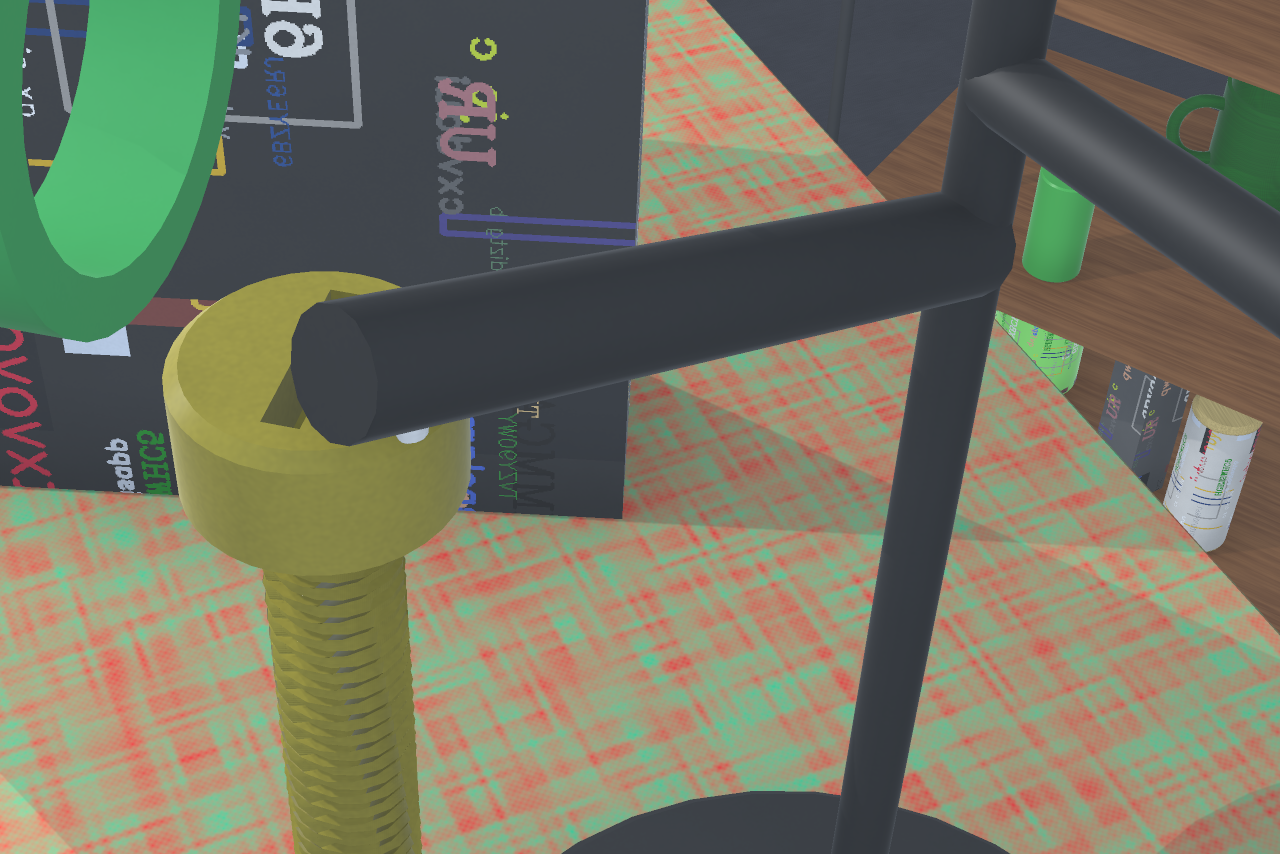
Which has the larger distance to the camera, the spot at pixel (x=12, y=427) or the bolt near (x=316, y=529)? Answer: The spot at pixel (x=12, y=427).
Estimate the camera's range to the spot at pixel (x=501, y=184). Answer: 460 mm.
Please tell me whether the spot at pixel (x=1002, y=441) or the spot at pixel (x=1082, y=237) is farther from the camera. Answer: The spot at pixel (x=1082, y=237).
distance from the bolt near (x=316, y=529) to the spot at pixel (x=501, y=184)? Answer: 260 mm.
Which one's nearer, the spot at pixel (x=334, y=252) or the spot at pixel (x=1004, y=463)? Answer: The spot at pixel (x=334, y=252).
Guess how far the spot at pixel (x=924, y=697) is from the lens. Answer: 491 mm.
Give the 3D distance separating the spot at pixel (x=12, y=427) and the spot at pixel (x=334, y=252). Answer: 101 mm.
